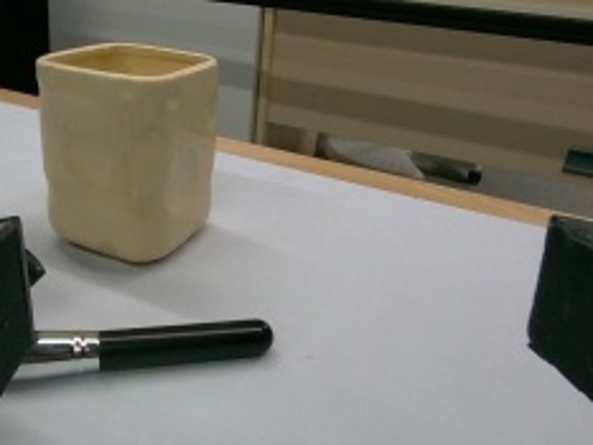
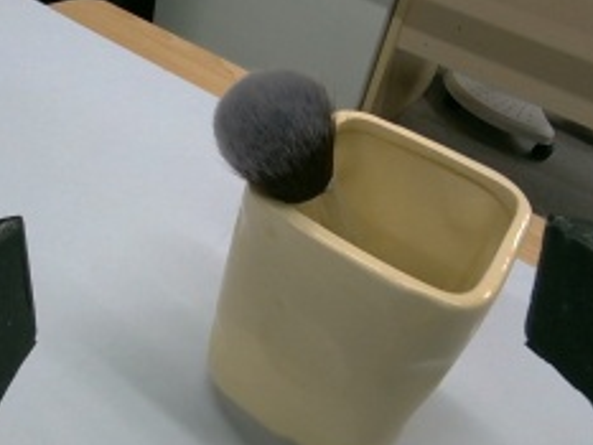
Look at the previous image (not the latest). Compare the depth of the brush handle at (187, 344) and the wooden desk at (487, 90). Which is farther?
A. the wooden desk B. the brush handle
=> A. the wooden desk
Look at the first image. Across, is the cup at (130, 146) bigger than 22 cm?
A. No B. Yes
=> A. No
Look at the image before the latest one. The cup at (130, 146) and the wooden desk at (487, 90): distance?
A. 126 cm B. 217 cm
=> A. 126 cm
